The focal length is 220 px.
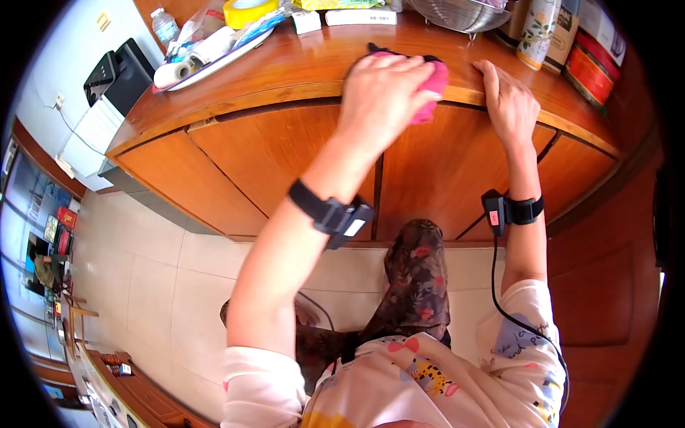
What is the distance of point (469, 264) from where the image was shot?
3.244 ft

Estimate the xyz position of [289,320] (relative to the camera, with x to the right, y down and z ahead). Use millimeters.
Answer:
(-57, 127, 242)

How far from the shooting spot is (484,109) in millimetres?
223

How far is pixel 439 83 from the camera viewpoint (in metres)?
0.200

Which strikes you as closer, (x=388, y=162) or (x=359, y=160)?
(x=359, y=160)

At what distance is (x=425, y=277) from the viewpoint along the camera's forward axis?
0.463 metres

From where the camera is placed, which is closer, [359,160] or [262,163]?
[359,160]

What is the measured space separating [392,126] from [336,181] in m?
0.078

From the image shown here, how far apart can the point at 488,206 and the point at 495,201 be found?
15 mm

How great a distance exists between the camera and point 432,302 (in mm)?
457

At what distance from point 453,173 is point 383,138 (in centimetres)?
26.6

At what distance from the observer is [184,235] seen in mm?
1119

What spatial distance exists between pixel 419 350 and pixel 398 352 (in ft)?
0.127

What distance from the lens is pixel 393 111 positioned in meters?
0.185

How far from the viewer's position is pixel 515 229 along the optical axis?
24.6 cm

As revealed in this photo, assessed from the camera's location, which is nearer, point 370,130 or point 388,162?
point 370,130

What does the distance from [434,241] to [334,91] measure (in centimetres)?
38.9

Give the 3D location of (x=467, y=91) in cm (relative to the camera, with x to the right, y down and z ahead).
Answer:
(16.3, -15.5, 20.5)

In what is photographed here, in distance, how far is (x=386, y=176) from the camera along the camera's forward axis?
16.58 inches

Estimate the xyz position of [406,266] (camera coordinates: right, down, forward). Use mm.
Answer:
(166, 118, 495)

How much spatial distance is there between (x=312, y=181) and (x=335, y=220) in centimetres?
4.5
